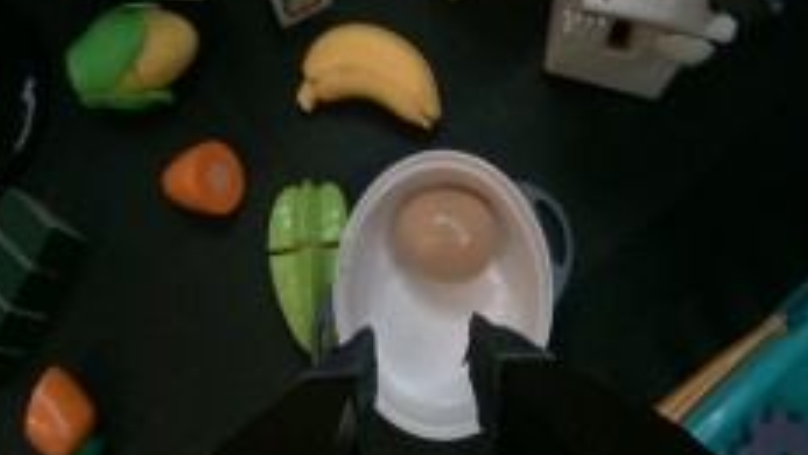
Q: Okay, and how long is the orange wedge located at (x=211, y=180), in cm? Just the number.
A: 4.9
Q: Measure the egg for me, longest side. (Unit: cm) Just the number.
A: 5.8
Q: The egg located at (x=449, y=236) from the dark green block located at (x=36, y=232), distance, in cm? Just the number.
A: 25.3
